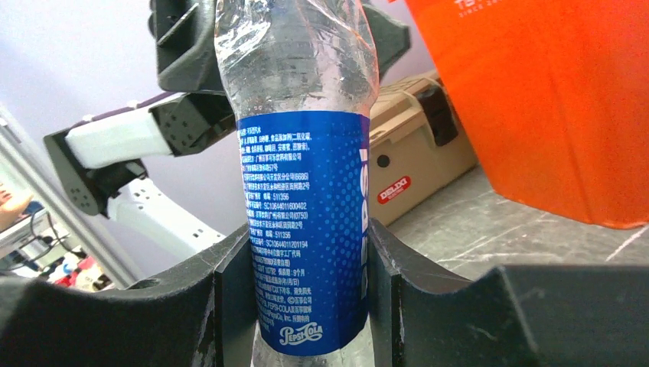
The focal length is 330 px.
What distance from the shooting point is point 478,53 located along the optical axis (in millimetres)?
410

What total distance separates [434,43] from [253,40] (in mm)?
443

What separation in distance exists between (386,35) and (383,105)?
442 millimetres

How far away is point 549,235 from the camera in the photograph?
438 millimetres

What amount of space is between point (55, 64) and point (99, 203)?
0.40 metres

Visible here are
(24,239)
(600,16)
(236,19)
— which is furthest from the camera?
(24,239)

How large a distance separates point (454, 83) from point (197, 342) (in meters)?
0.51

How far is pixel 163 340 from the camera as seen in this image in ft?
0.18

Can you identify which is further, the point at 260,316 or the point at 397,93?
the point at 397,93

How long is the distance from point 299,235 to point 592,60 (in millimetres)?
356

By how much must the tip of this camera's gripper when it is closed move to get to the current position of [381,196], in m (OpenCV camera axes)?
(0.102, 0.009, 0.477)

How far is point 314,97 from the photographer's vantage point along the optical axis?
3.95 inches

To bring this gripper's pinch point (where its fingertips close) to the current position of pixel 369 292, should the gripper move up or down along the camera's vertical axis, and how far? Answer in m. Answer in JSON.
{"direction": "down", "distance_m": 0.022}

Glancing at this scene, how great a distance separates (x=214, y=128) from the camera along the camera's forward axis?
0.32 meters

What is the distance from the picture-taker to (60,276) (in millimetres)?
958

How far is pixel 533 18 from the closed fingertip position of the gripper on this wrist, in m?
0.32

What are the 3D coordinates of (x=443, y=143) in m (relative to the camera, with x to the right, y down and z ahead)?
(0.213, -0.073, 0.626)

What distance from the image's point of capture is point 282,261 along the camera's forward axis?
0.345 feet

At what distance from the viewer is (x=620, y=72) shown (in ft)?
1.03

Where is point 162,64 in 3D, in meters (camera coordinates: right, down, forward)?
(-0.094, -0.066, 0.185)

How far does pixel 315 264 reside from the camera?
10.4 cm

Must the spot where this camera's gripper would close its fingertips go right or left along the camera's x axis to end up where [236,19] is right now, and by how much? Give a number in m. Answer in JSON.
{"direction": "left", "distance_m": 0.023}

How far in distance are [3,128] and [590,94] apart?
933mm

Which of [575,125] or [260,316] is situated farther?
[575,125]

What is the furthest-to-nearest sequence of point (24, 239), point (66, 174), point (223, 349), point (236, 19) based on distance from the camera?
point (24, 239) > point (66, 174) > point (236, 19) > point (223, 349)

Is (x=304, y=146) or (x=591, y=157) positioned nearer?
(x=304, y=146)

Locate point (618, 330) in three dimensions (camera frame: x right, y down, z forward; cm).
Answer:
(2.6, 1.4, 3.0)
